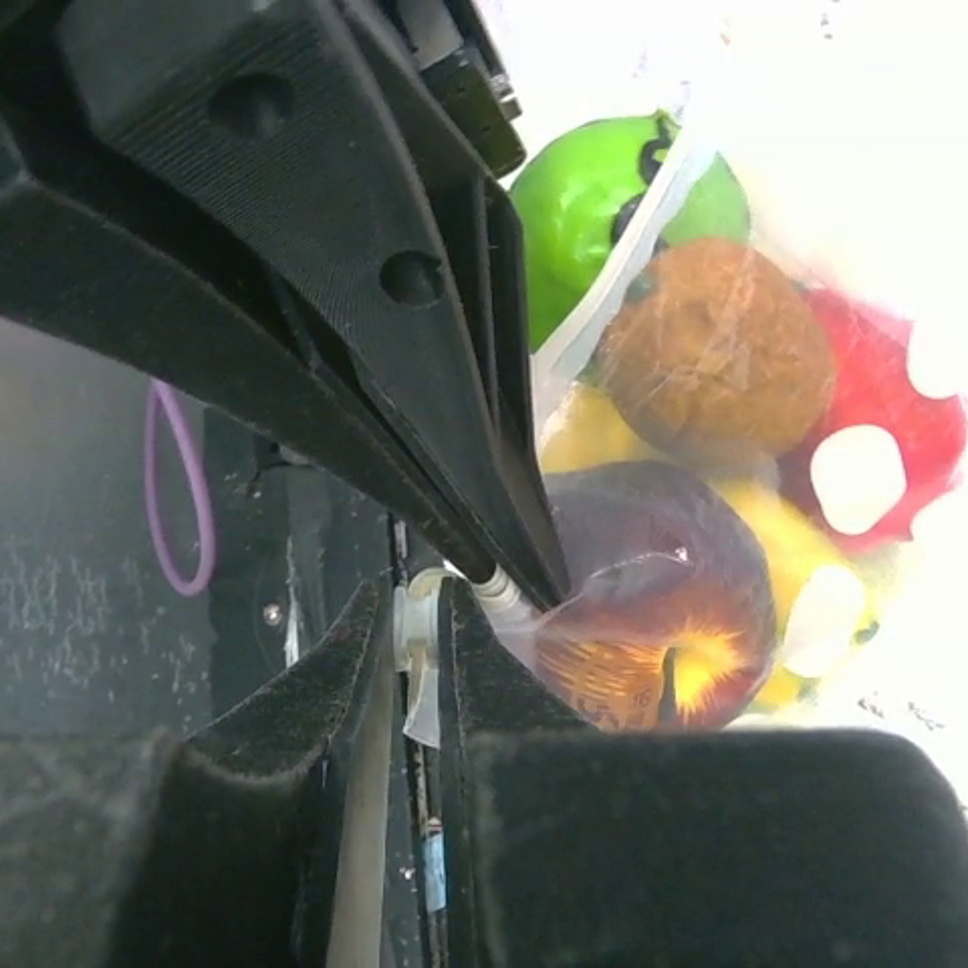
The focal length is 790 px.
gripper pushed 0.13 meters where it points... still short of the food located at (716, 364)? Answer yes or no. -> No.
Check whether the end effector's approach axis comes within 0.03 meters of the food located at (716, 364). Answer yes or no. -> No.
